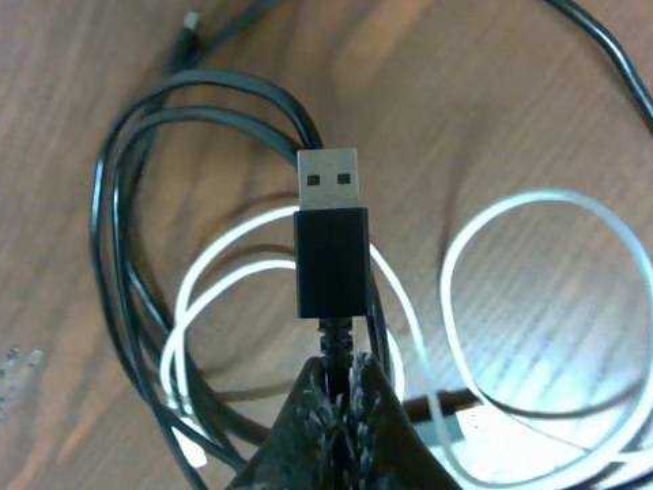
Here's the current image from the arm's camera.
Relative to the camera, the spot at [295, 362] is deeper than the spot at [347, 311] by 4.4 inches.
In camera coordinates, the spot at [206, 459] has a depth of 8.3 inches.
The camera sees the spot at [573, 29] at a depth of 6.7 inches.
The spot at [623, 71] is at a depth of 6.6 inches.
Seen from the camera, the spot at [422, 178] lies at a depth of 7.3 inches.
The spot at [51, 95] sits 8.1 inches from the camera.
